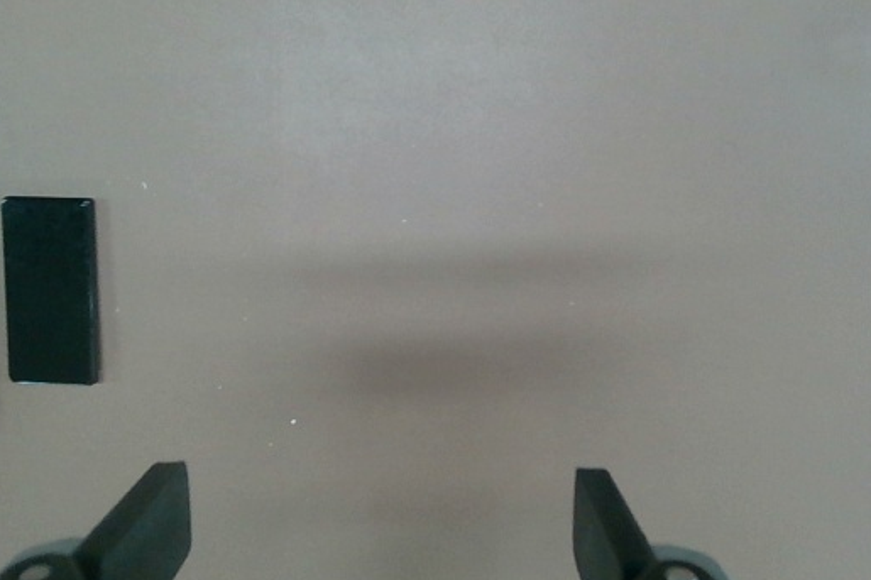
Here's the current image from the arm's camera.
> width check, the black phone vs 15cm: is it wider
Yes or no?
No
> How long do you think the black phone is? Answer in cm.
About 15.5cm
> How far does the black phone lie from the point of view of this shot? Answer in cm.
About 53.6cm
